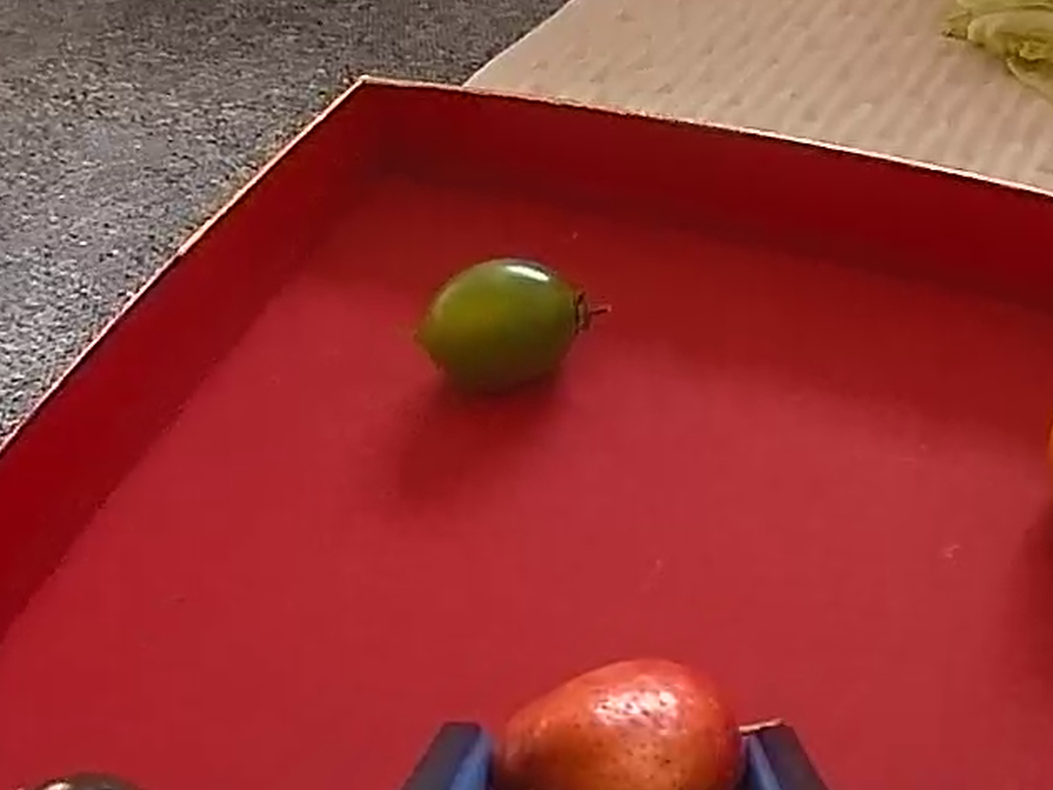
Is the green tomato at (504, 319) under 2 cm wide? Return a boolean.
false
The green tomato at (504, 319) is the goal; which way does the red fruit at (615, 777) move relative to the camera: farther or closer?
farther
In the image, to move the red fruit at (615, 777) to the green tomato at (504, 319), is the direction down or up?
up
